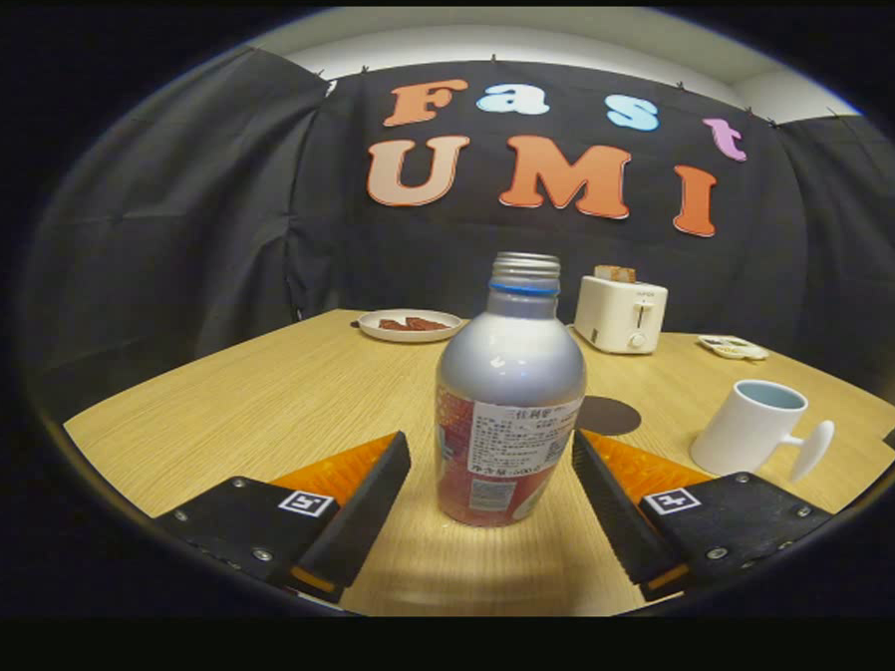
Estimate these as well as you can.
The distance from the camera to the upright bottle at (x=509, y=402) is 13.1 centimetres.
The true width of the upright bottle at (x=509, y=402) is 6.7 centimetres.
